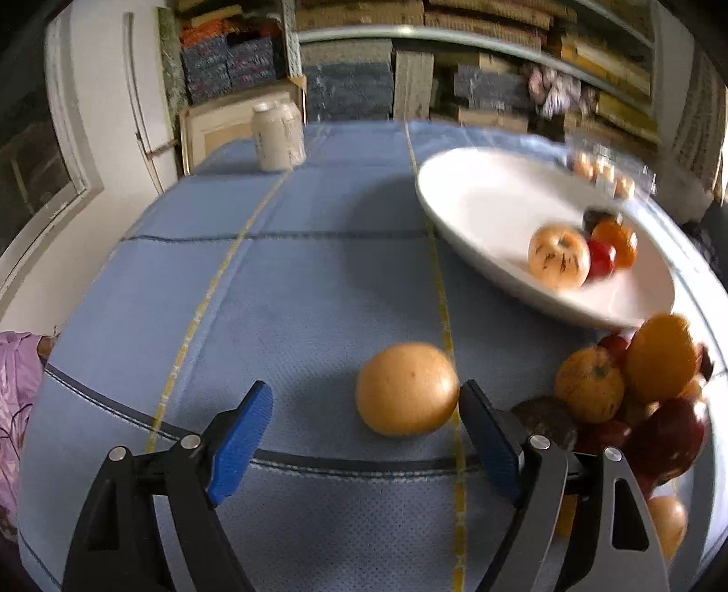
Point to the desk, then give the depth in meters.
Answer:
[295,281], 0.187 meters

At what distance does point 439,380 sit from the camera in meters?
0.104

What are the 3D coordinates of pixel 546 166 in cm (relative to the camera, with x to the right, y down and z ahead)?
(22.0, -16.0, 26.6)

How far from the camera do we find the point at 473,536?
0.080 meters

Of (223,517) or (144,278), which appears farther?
(144,278)

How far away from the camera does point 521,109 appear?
0.950 m

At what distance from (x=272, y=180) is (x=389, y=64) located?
1.079 meters

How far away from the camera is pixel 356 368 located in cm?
14.1

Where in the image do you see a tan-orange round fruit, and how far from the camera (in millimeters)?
(407,388), 102 millimeters

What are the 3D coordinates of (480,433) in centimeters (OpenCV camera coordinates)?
(4.0, 4.7, 8.4)

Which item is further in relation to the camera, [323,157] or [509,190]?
[323,157]

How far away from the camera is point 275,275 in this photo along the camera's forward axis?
191mm

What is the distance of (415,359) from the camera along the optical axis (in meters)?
0.109

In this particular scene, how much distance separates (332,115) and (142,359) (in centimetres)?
129.4

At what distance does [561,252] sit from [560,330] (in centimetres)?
4.9

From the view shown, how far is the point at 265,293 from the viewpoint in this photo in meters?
0.180

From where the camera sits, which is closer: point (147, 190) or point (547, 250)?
point (547, 250)

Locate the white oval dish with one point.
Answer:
[480,197]

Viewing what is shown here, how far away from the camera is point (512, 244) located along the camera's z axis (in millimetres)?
201

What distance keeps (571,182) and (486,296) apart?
23.1 centimetres
